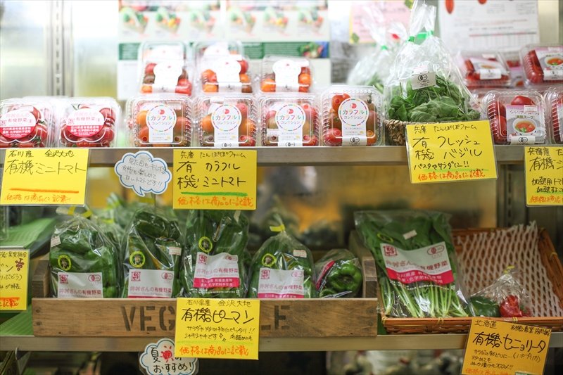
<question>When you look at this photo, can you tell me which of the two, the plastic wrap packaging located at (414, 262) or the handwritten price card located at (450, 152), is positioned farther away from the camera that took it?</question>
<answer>the plastic wrap packaging</answer>
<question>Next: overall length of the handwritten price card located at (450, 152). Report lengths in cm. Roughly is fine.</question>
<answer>14 centimeters</answer>
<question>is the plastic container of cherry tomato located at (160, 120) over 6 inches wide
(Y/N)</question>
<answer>N</answer>
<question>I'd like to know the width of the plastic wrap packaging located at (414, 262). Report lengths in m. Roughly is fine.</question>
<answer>0.15 meters</answer>
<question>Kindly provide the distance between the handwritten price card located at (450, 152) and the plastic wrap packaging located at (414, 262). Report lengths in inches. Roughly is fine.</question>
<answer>10 inches</answer>
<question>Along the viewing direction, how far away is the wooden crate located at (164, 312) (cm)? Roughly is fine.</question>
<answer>119 centimeters</answer>
